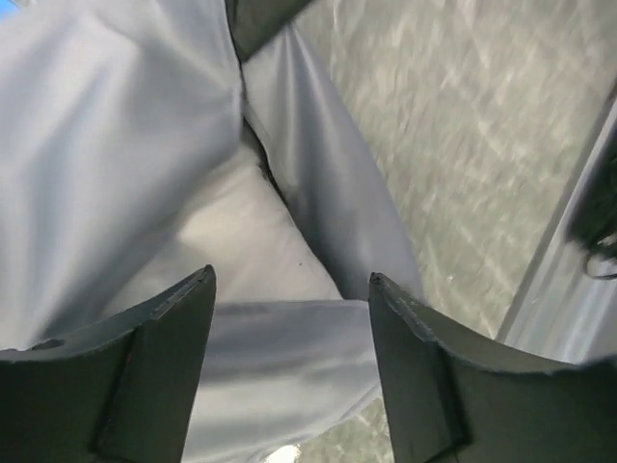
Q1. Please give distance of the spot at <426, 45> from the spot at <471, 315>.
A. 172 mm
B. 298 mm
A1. B. 298 mm

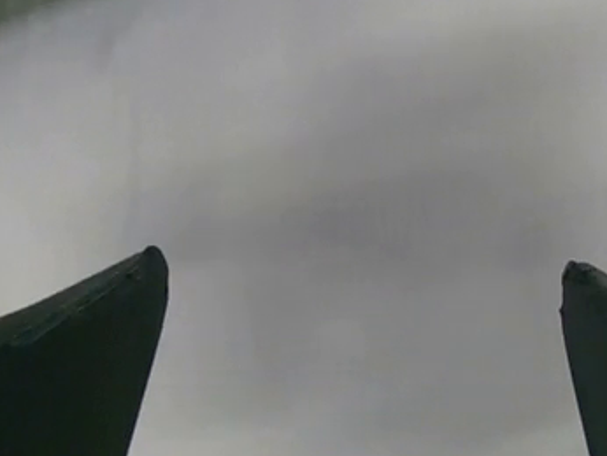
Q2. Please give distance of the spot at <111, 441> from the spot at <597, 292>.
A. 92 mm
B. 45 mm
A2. A. 92 mm

